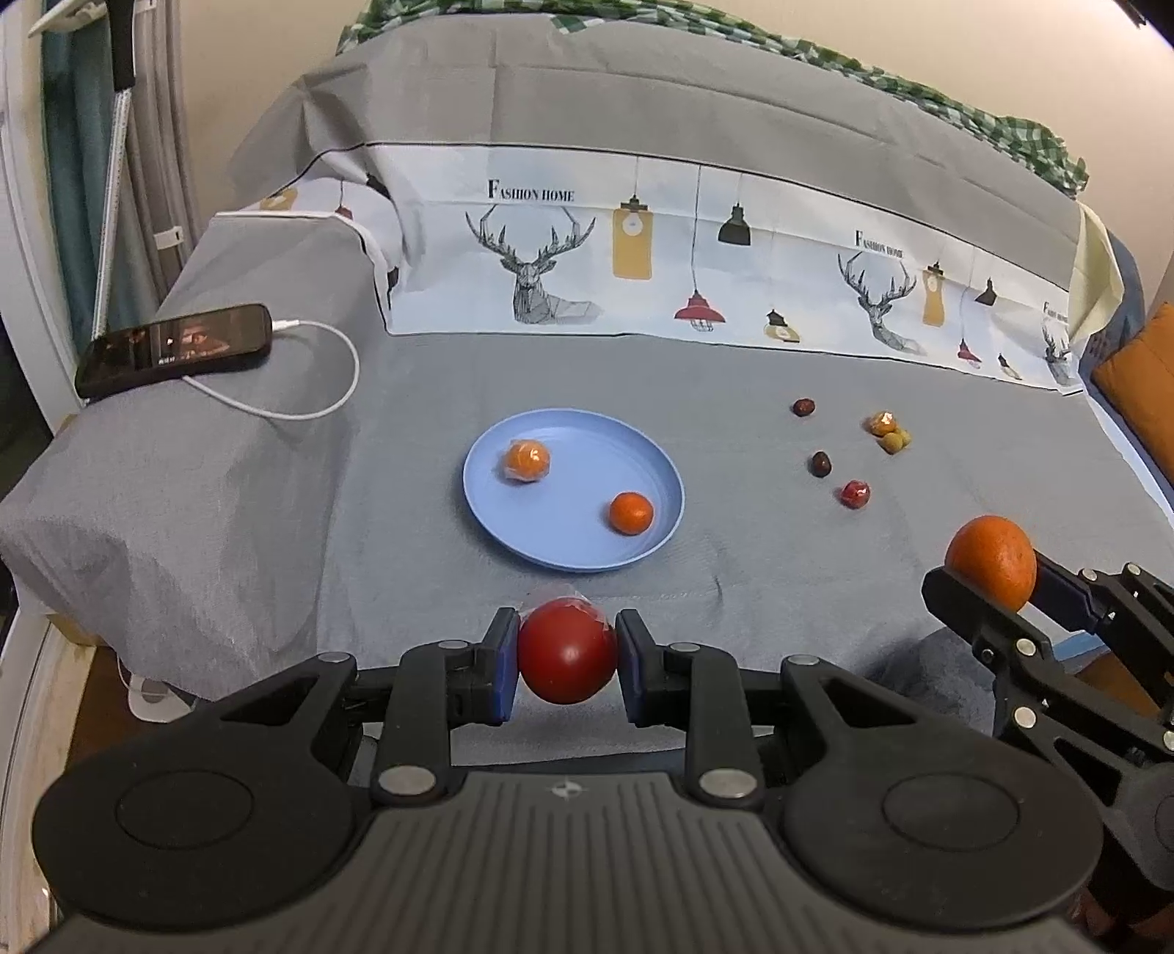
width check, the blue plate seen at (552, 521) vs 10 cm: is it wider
Yes.
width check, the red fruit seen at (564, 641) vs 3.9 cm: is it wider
No.
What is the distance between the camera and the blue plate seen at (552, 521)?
48.3 cm.
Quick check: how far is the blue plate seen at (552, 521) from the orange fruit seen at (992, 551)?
37.6 cm.
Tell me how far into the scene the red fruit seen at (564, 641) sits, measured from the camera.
12.3 cm.
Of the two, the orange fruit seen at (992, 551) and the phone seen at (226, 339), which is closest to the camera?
The orange fruit.
